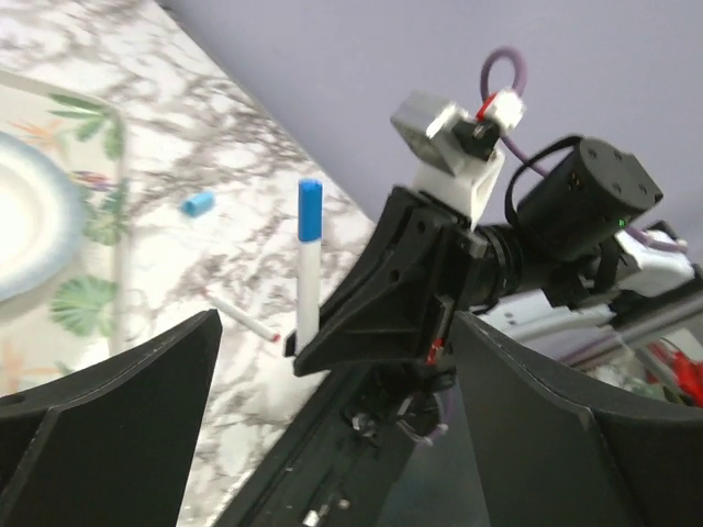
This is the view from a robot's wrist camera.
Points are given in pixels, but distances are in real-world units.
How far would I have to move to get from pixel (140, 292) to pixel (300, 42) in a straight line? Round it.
My estimate is 53 cm.
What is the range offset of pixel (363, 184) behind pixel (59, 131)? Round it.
About 31 cm further away.
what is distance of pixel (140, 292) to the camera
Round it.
48 cm from the camera.
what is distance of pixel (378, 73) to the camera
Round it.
Roughly 73 cm.
